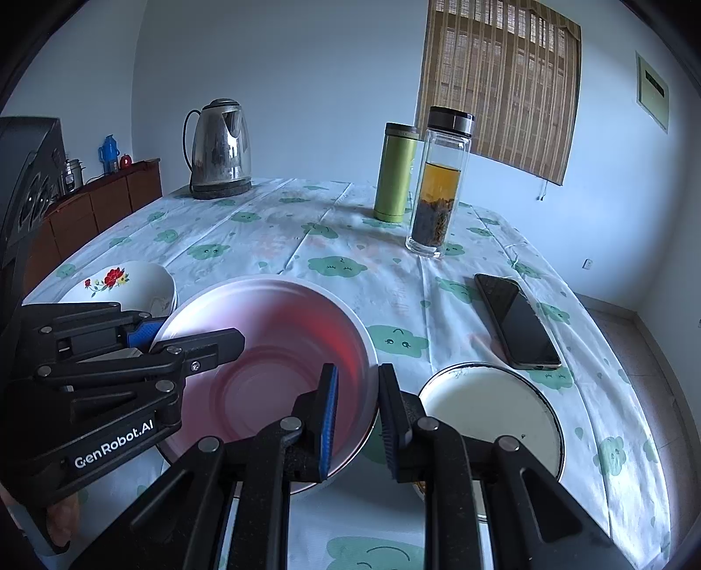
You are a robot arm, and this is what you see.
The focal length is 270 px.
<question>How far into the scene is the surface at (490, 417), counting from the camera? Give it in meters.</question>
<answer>Roughly 0.161 meters</answer>
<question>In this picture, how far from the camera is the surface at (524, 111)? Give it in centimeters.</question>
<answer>Roughly 118.0 centimeters</answer>
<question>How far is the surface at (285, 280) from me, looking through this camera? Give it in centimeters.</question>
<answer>Roughly 15.1 centimeters</answer>
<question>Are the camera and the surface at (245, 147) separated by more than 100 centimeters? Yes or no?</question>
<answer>No</answer>
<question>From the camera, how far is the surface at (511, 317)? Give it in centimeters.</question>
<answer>Roughly 27.4 centimeters</answer>
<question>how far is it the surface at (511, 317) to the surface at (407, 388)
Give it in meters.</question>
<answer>Roughly 0.169 meters</answer>
